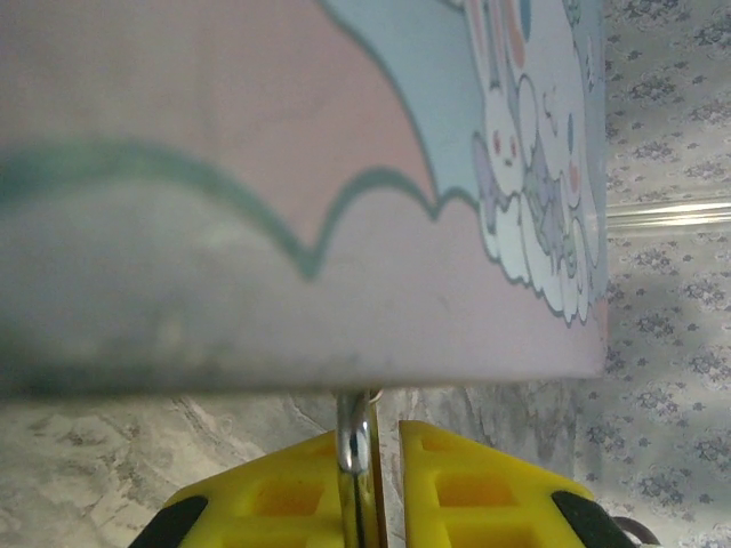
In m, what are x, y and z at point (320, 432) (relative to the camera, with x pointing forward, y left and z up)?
(0.137, 0.016, -0.048)

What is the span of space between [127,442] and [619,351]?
740 mm

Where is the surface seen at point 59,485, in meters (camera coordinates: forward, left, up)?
(0.076, 0.054, -0.036)

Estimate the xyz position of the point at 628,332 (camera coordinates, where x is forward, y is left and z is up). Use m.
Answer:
(0.689, -0.399, -0.090)

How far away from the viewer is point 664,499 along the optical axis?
0.57 metres

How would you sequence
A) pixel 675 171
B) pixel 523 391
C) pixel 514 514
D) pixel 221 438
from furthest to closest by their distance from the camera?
pixel 675 171
pixel 523 391
pixel 221 438
pixel 514 514

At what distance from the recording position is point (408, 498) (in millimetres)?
62

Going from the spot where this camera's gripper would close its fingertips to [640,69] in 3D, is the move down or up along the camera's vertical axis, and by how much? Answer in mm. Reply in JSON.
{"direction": "up", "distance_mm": 282}

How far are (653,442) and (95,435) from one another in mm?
715

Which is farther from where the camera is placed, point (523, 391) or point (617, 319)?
point (617, 319)

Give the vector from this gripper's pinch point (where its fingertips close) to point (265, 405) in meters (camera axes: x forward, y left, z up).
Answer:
(0.025, 0.029, 0.000)

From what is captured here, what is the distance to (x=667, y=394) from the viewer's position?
2.057ft

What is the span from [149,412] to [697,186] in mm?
817

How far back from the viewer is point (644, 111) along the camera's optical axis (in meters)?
0.58

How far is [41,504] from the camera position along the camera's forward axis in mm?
74

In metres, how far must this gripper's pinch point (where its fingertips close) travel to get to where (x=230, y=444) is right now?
0.04

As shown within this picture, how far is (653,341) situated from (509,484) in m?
0.73

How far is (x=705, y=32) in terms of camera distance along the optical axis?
48.1 centimetres

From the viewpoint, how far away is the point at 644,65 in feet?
1.73

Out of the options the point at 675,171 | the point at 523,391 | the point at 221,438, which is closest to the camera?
the point at 221,438

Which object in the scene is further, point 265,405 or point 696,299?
point 696,299

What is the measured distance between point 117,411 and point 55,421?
0.035ft

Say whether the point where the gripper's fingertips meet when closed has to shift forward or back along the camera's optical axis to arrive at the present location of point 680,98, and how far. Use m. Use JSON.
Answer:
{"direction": "forward", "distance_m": 0.462}

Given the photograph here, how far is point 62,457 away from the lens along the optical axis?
77mm

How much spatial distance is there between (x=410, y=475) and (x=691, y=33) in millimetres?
616

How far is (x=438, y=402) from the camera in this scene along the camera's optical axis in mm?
211

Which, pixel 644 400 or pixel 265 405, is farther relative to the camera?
pixel 644 400
